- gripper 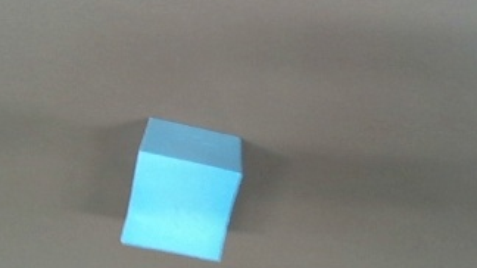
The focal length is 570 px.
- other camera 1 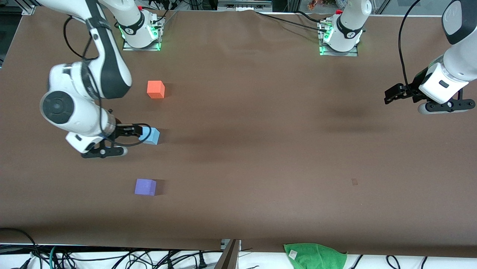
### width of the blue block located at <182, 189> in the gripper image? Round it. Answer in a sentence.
The blue block located at <182, 189> in the gripper image measures 6 centimeters across.

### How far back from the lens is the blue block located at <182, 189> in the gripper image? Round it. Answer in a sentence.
The scene depth at the blue block located at <182, 189> in the gripper image is 33 centimeters.

